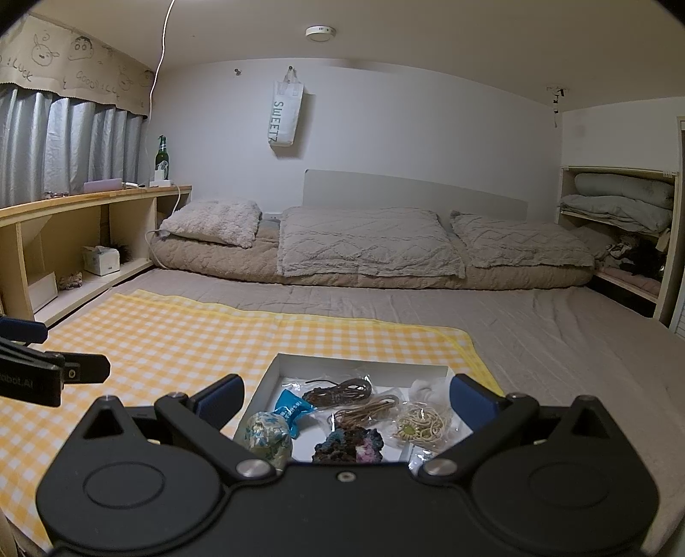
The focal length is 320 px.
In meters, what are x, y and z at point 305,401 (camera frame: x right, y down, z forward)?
(-0.064, 0.155, 0.453)

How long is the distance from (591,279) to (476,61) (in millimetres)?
1136

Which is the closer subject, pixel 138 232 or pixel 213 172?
pixel 138 232

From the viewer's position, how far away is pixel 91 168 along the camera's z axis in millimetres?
906

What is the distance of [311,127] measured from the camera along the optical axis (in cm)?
128.1

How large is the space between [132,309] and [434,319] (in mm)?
826

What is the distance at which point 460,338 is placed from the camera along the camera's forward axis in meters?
0.751

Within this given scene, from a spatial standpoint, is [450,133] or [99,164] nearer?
[99,164]

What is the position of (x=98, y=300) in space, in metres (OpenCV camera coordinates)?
(-0.708, 0.010, 0.696)

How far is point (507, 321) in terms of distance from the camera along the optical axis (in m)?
0.870

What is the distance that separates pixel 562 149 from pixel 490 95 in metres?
0.528

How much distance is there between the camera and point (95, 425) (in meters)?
0.063

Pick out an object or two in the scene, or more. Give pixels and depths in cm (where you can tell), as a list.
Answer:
- blue packet [289, 406]: 43.7 cm
- cupboard [617, 205]
- tan cord coil [364, 411]
- grey bed sheet [534, 334]: 78.2 cm
- dark cord coil [338, 392]
- shallow white box [274, 377]: 51.7 cm

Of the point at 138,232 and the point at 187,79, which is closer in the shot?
the point at 138,232

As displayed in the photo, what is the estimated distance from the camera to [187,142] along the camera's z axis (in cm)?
125.1

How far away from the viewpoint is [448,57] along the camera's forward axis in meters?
1.028

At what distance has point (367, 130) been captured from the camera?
4.268ft

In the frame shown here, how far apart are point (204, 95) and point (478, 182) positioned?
1.392 m
